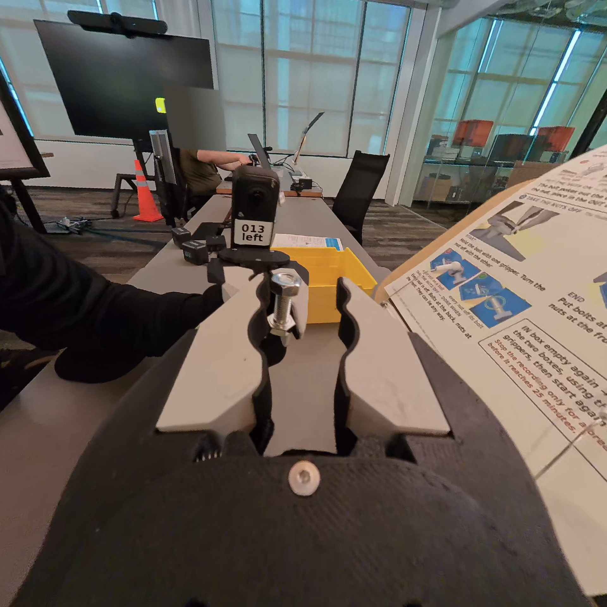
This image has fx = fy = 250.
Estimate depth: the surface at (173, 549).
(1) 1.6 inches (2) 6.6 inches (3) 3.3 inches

(1)

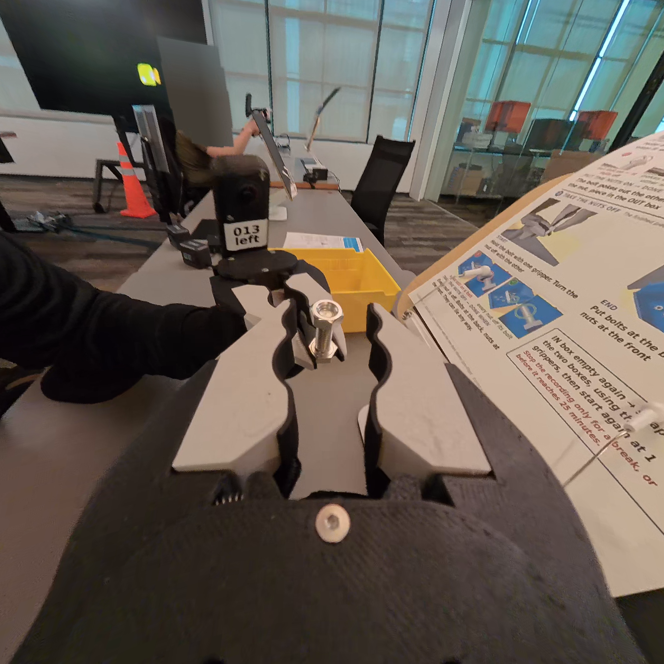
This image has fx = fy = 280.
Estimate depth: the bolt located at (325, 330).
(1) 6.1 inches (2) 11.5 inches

(1)

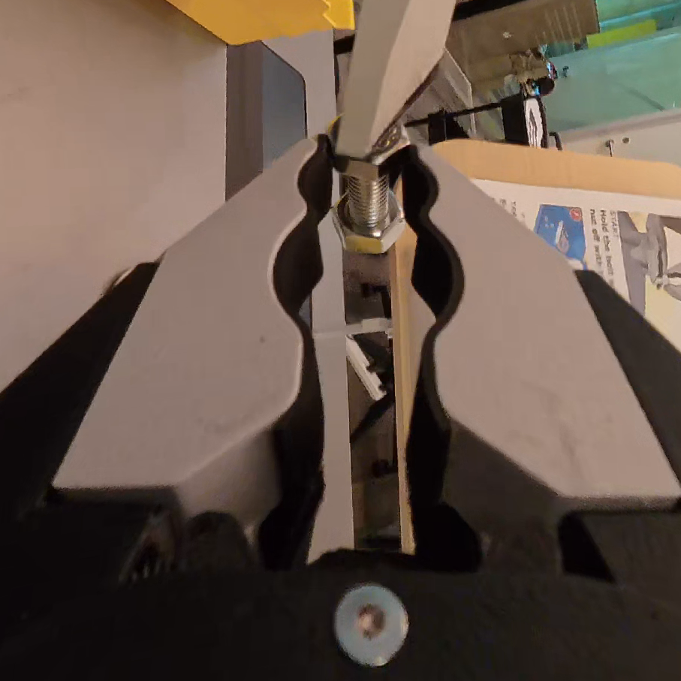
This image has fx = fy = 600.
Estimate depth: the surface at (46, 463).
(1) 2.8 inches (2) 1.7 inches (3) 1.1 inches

(1)

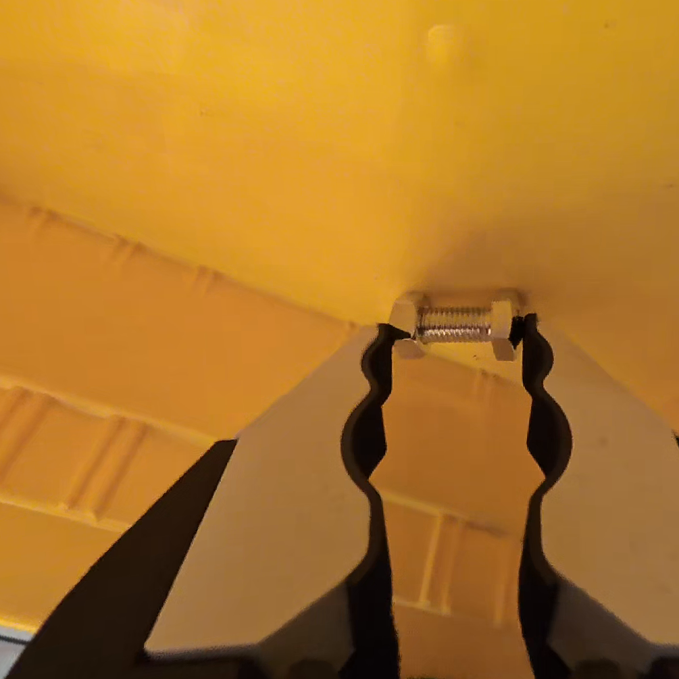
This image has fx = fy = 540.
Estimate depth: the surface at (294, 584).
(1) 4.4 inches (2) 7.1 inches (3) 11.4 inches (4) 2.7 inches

(4)

